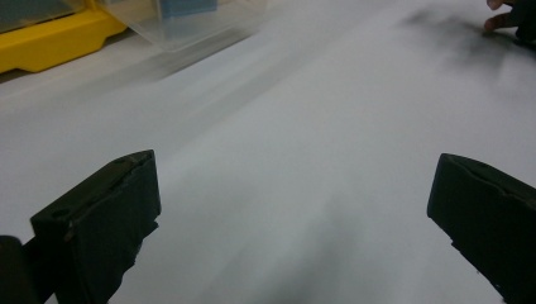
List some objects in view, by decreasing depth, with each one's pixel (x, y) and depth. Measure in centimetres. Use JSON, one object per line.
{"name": "yellow plastic bin", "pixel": [39, 47], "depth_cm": 19.0}
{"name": "clear plastic container", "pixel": [173, 25], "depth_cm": 18.6}

